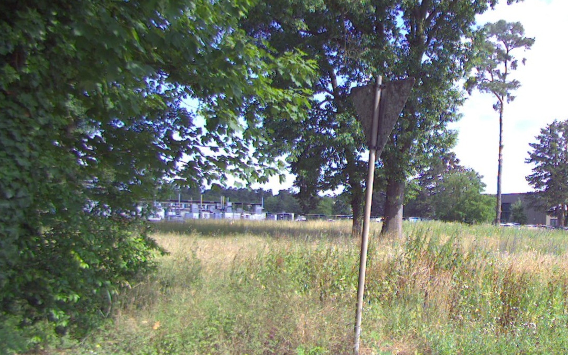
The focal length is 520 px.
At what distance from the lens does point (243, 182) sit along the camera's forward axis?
739 cm

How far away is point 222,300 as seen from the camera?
5493 millimetres

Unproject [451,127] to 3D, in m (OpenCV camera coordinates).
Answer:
(9.86, -2.87, 29.57)

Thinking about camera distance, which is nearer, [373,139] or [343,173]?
[373,139]

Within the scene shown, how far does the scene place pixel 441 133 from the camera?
28445 millimetres

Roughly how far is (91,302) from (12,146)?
8.50ft

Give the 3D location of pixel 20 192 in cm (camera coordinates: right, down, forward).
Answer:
(-223, 15, 491)

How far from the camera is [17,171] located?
4.82m

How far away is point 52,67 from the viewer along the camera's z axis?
16.1 ft

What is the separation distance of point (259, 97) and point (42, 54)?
3.43m

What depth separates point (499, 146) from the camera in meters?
52.0

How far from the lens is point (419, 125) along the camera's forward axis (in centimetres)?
2862

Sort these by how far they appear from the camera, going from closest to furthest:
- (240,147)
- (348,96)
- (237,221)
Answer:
(348,96), (240,147), (237,221)

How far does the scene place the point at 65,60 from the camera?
16.5 ft

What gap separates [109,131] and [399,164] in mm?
21990

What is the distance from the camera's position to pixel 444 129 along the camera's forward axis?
29348 mm

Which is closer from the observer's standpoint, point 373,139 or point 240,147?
point 373,139

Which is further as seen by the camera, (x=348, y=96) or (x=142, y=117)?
(x=142, y=117)

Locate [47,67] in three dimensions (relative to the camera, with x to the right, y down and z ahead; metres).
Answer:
(-1.89, -0.84, 4.73)

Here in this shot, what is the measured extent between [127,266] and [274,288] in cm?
310

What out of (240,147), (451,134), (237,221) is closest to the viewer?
(240,147)

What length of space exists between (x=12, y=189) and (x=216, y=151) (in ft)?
8.06

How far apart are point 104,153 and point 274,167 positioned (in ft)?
7.20
